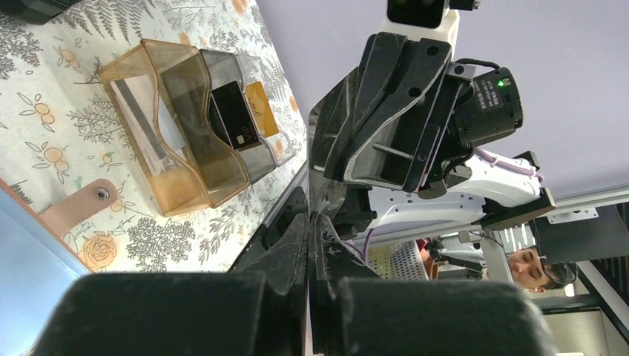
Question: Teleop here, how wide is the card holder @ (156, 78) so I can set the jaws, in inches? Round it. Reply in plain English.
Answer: The card holder @ (156, 78) is roughly 3 in across.

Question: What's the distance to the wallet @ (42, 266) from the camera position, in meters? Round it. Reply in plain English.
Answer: The distance from the camera to the wallet @ (42, 266) is 0.21 m.

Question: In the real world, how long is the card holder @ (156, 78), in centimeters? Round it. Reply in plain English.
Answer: End to end, the card holder @ (156, 78) spans about 16 cm.

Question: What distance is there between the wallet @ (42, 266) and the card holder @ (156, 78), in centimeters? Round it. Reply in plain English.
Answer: The wallet @ (42, 266) and the card holder @ (156, 78) are 16 cm apart.

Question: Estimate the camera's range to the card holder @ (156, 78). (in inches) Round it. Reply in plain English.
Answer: The card holder @ (156, 78) sits 11 in from the camera.

